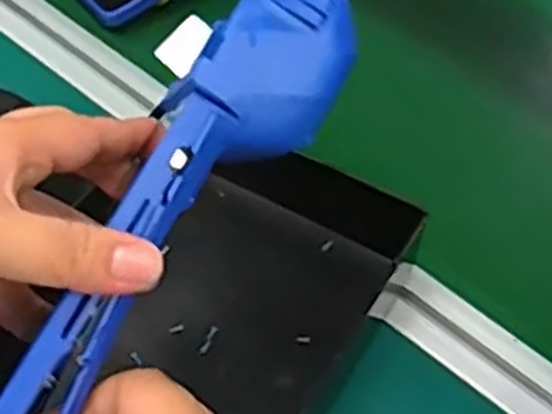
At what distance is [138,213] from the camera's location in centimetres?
31.5

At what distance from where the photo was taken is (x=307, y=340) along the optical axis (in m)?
0.460

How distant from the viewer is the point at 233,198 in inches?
20.69

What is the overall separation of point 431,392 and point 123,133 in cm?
20.5

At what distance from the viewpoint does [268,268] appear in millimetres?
494

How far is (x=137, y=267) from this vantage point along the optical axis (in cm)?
30.1

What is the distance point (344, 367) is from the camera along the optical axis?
45.6cm

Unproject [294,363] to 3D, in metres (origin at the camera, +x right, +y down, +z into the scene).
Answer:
(0.010, 0.079, 0.453)

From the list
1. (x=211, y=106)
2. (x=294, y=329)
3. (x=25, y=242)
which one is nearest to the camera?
(x=25, y=242)

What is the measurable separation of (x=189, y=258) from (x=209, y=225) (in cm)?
2.6

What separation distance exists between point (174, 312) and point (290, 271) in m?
0.067

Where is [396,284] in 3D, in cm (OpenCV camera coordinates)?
(6.6, 4.3, 48.9)

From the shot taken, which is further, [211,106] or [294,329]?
[294,329]

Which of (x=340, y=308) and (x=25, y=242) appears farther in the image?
(x=340, y=308)

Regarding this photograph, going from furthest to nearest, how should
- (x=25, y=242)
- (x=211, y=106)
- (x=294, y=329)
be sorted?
(x=294, y=329) → (x=211, y=106) → (x=25, y=242)

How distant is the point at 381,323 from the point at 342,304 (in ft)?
0.076

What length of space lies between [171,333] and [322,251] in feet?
0.312

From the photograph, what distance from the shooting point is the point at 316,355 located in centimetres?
45.4

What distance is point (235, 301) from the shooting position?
48.1 cm

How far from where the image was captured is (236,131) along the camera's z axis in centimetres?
32.7

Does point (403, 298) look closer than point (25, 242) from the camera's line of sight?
No

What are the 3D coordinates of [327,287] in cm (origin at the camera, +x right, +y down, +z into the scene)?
(2.8, 4.4, 48.2)

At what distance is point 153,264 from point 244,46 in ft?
0.281
